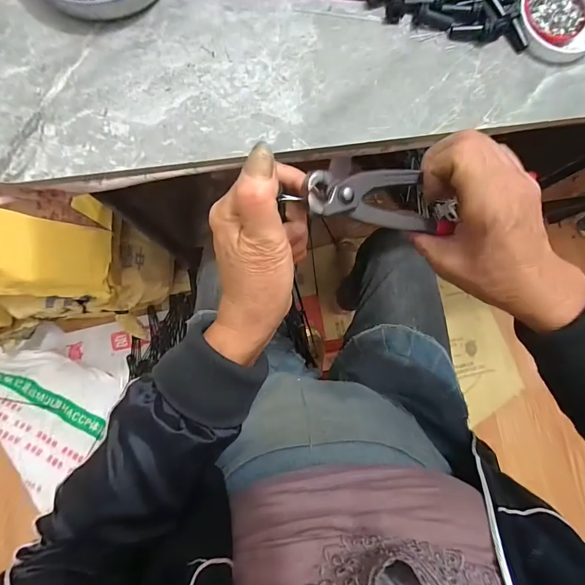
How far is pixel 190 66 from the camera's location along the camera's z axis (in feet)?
1.098

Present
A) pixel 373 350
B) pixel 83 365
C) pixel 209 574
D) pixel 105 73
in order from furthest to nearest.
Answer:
1. pixel 83 365
2. pixel 373 350
3. pixel 105 73
4. pixel 209 574

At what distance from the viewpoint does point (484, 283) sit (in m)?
0.232

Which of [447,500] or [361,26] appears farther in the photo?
[361,26]

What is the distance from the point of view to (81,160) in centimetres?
32.1

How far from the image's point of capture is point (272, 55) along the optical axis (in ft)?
1.107

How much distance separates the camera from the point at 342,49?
0.342m

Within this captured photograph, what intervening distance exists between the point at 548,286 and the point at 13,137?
44.9 cm

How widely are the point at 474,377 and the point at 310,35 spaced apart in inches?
43.44

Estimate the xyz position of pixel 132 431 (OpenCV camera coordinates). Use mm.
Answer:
(-106, 92, 244)

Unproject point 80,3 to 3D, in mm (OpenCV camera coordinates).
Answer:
(-196, -269, 328)

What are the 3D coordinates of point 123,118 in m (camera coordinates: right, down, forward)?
(-0.155, -0.161, 0.327)

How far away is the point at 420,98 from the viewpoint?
33.8cm

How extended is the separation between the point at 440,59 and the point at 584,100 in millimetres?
157

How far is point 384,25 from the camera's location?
0.346 metres

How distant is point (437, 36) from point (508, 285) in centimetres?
28.6

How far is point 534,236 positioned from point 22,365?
121.5 cm

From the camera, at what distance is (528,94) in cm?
34.4

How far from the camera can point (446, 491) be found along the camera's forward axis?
0.776 ft

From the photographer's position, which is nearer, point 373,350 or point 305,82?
point 305,82

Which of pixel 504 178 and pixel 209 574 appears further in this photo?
pixel 504 178

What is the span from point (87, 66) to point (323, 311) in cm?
86.7

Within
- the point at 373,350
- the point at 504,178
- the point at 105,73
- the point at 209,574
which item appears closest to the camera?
the point at 209,574
